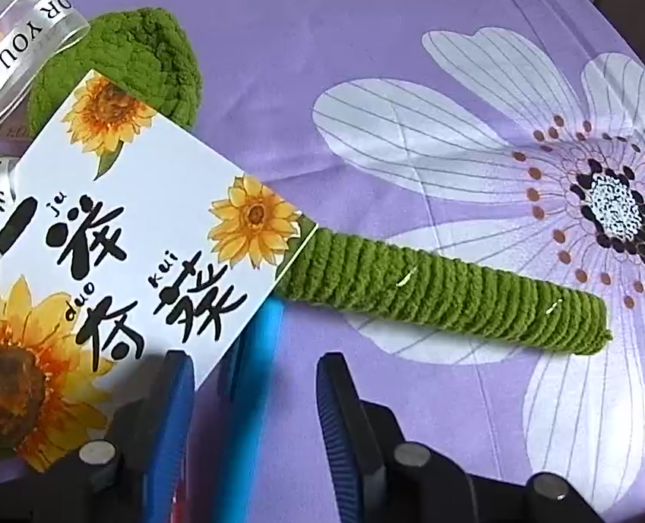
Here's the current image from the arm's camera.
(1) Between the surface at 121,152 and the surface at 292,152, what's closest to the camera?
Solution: the surface at 121,152
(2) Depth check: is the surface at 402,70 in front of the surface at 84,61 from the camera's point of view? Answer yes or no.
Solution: no
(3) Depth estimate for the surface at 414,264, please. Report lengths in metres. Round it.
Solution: ~0.13 m
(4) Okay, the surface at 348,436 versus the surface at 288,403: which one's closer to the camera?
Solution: the surface at 348,436
